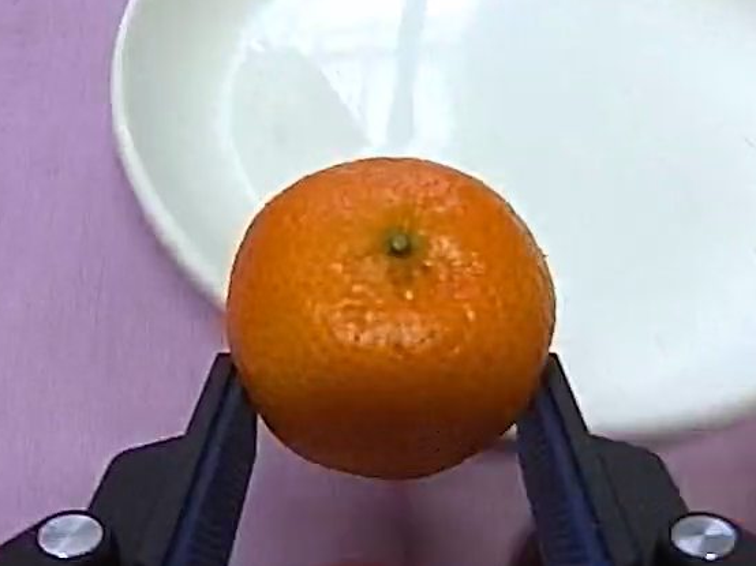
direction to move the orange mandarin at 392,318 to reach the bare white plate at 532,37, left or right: right
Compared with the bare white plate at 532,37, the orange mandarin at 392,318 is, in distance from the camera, closer.
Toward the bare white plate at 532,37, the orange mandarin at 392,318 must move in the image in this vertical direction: up.
